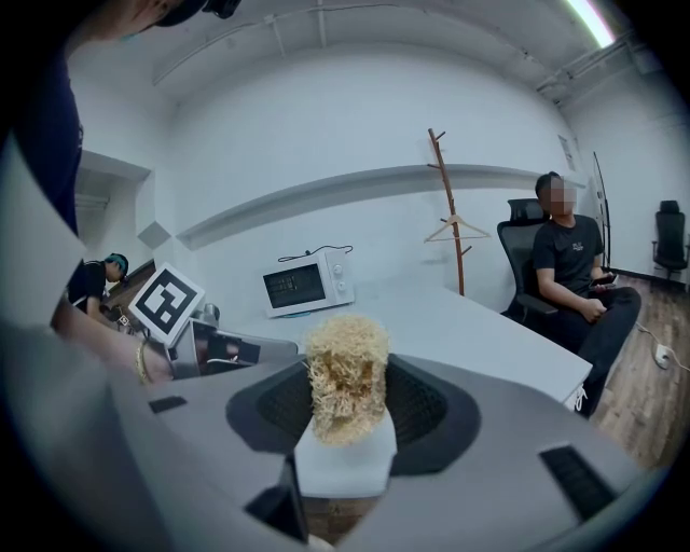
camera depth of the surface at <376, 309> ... 24 inches
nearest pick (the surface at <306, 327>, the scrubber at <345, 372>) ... The scrubber at <345, 372>
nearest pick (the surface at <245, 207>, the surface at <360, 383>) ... The surface at <360, 383>
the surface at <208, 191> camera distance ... 37 inches
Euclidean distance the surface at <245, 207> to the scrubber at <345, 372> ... 53 inches
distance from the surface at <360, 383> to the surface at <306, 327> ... 21 inches
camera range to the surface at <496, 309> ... 51 inches
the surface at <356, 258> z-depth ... 47 inches
